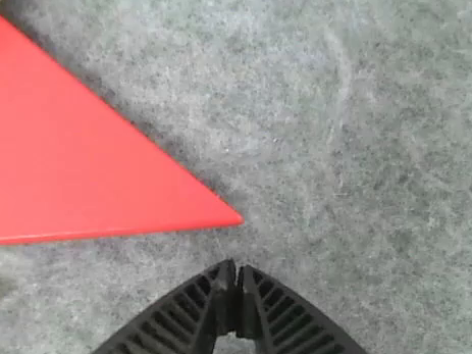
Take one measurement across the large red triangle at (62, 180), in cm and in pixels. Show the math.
True span ≈ 4.4 cm
Endpoints: (10, 243), (118, 114)
Span in pixels = √((118 − 10)² + (243 − 114)²) = 168 px
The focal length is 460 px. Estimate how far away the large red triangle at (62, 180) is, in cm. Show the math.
Depth = focal length × true span / span in pixels = 460 × 4.4 / 168 = 12.0 cm
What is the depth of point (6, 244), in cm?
12.9
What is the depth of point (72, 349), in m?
0.13
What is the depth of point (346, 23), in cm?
14.9
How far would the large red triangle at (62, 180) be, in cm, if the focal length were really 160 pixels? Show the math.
Depth = focal length × true span / span in pixels = 160 × 4.4 / 168 = 4.2 cm
